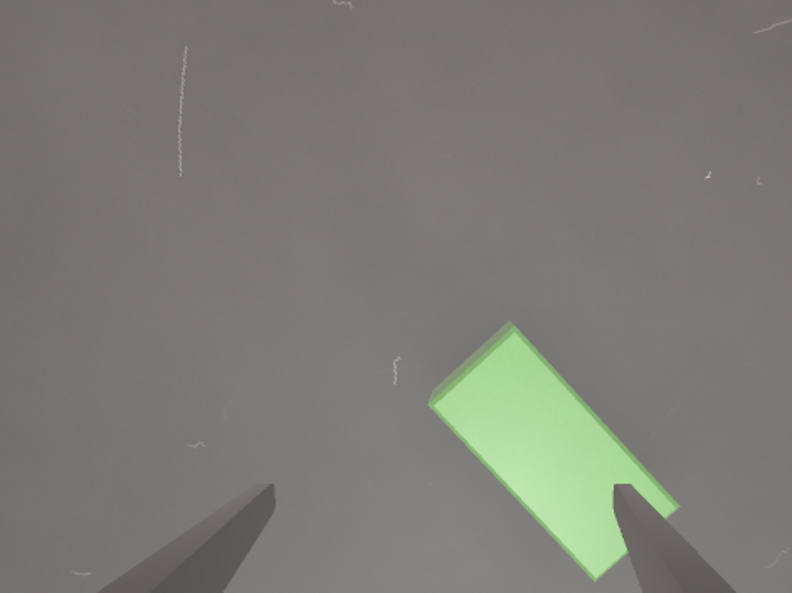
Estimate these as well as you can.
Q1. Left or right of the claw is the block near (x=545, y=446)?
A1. right

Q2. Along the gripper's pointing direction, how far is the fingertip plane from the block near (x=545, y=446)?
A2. 1.0 centimeters

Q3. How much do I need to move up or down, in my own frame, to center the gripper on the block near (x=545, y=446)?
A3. up by 0.7 centimeters

